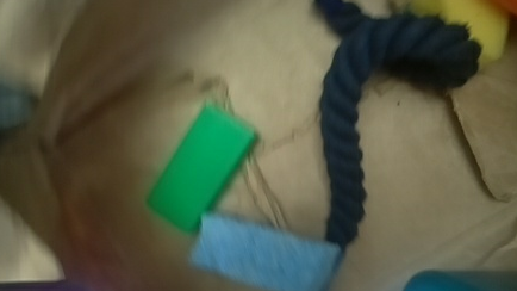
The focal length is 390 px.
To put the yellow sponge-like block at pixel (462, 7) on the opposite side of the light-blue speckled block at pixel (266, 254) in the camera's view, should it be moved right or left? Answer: left
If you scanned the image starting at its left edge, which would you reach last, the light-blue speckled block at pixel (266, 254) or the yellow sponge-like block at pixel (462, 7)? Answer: the yellow sponge-like block
